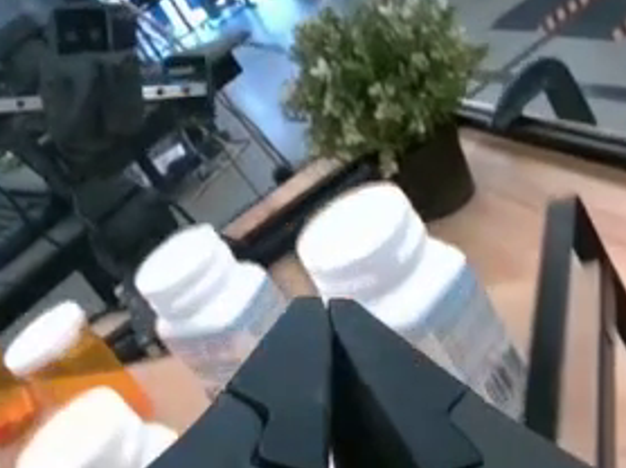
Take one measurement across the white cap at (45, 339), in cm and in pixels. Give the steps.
Real size ≈ 4.5 cm
Edge pixels: (12, 372), (79, 306)
Size in pixels = √((79 - 12)² + (372 - 306)²) = 94 px
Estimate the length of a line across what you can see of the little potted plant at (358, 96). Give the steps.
Real size ≈ 14.3 cm
Edge pixels: (290, 91), (458, 105)
Size in pixels = √((458 - 290)² + (105 - 91)²) = 169 px
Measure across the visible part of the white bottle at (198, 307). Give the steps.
Real size ≈ 4.9 cm
Edge pixels: (164, 342), (244, 263)
Size in pixels = √((244 - 164)² + (342 - 263)²) = 112 px
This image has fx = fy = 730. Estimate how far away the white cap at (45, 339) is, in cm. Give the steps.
Depth = focal length · real size / size in pixels = 730 · 4.5 / 94 = 34.9 cm
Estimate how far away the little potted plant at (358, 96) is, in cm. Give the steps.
Depth = focal length · real size / size in pixels = 730 · 14.3 / 169 = 61.8 cm
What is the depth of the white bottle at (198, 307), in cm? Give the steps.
Depth = focal length · real size / size in pixels = 730 · 4.9 / 112 = 31.9 cm
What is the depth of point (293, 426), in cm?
6.7
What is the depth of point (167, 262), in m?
0.302
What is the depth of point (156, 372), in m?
0.412
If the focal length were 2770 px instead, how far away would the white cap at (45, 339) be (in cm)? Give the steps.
Depth = focal length · real size / size in pixels = 2770 · 4.5 / 94 = 132.6 cm
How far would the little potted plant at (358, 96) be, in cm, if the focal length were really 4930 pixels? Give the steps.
Depth = focal length · real size / size in pixels = 4930 · 14.3 / 169 = 417.2 cm
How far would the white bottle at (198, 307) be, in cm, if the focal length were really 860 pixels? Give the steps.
Depth = focal length · real size / size in pixels = 860 · 4.9 / 112 = 37.6 cm
